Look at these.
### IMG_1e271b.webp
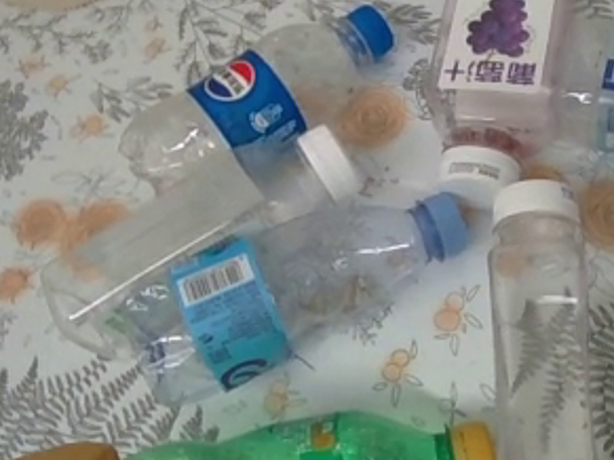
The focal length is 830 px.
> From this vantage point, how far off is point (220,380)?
389 millimeters
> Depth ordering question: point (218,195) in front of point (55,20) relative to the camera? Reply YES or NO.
YES
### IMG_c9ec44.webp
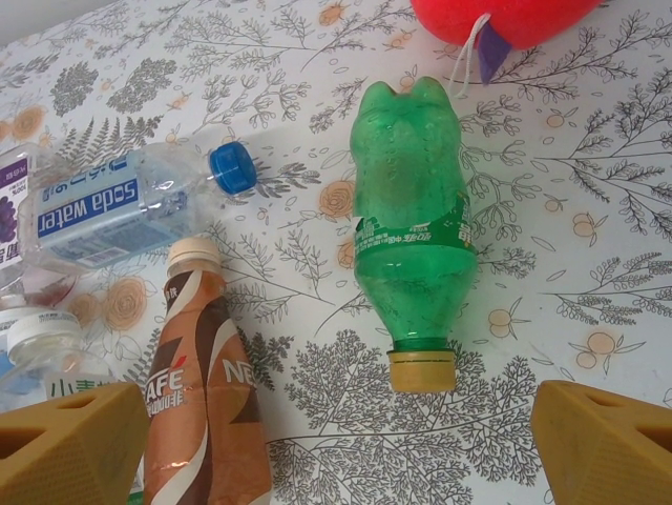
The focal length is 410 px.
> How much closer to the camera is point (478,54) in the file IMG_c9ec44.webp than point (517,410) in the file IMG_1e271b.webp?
114 millimeters
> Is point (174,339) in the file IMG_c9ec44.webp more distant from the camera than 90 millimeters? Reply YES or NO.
YES
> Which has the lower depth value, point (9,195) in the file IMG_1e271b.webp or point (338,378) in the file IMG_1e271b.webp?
point (338,378) in the file IMG_1e271b.webp
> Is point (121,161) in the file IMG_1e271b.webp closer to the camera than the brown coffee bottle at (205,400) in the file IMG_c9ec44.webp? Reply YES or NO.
NO
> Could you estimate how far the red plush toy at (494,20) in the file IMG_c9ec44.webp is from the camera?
215 millimeters
